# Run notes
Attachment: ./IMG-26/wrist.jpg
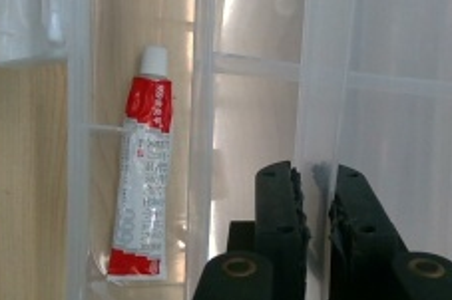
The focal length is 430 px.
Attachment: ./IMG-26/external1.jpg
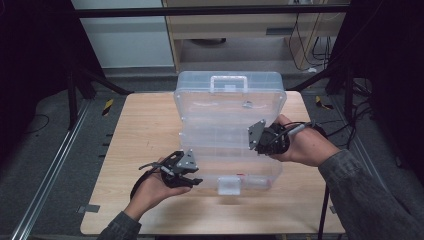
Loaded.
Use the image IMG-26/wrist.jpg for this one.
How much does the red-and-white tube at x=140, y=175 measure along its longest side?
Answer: 130 mm
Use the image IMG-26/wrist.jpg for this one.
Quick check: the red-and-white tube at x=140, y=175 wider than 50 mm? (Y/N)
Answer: N
